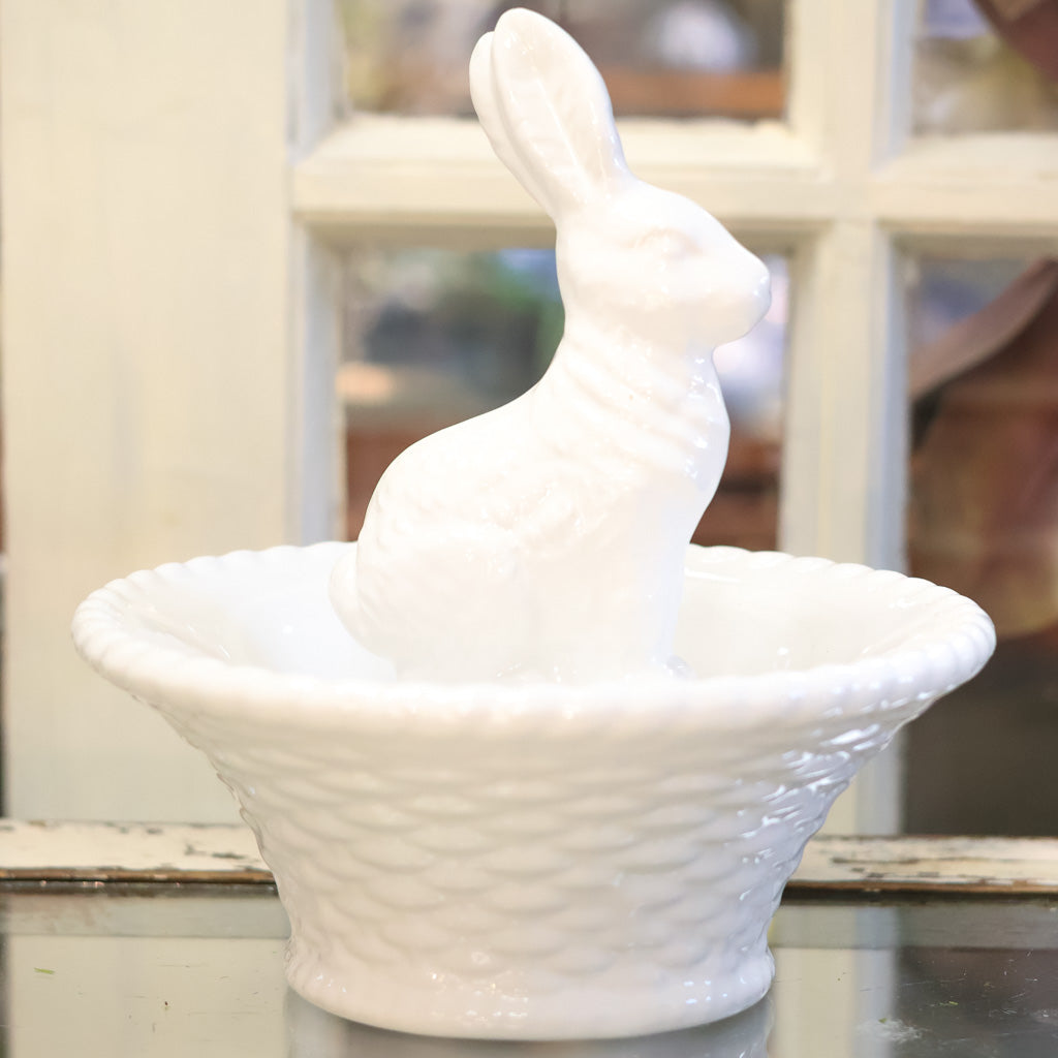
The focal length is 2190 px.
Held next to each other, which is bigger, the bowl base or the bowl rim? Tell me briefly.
The bowl rim, in real size.
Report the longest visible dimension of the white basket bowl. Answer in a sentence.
That's around 23.6 centimeters.
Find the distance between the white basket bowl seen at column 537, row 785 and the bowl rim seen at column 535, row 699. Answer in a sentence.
I'd say 3.0 centimeters.
